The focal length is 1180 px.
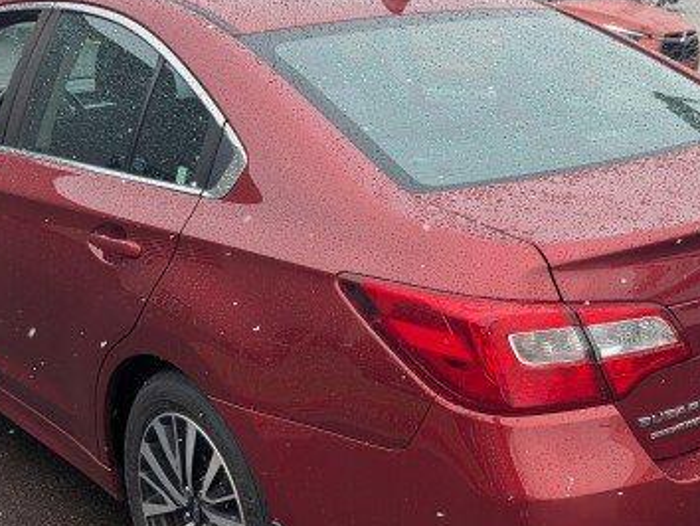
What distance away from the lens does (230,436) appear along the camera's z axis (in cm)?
276

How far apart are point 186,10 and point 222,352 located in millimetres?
1031

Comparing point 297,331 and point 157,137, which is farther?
point 157,137

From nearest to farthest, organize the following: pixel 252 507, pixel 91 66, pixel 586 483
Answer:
pixel 586 483 < pixel 252 507 < pixel 91 66

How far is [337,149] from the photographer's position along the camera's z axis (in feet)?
8.68

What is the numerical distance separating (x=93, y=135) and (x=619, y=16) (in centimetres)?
889

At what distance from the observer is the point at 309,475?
2.54 m

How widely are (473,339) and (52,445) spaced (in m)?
1.91

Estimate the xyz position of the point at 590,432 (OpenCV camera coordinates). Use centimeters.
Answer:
(46, 32, 223)

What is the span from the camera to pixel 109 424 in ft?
10.8

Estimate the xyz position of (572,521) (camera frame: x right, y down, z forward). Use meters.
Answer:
(0.42, 0.49, 2.20)

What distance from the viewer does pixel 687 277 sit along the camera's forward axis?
90.9 inches

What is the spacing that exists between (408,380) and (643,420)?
466mm

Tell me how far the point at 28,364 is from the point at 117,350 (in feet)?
2.19

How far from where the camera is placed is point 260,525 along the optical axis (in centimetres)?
274

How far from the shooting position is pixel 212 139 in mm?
2895

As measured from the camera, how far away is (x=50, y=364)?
138 inches

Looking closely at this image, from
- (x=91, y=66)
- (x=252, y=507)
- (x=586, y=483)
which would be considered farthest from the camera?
(x=91, y=66)

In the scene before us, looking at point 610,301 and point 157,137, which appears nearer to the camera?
point 610,301

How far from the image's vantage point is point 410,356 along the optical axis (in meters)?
2.31

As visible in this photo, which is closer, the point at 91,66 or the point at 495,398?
the point at 495,398

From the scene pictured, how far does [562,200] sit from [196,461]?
45.1 inches

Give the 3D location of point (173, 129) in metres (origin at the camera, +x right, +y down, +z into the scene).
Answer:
(-0.46, -0.34, 3.06)
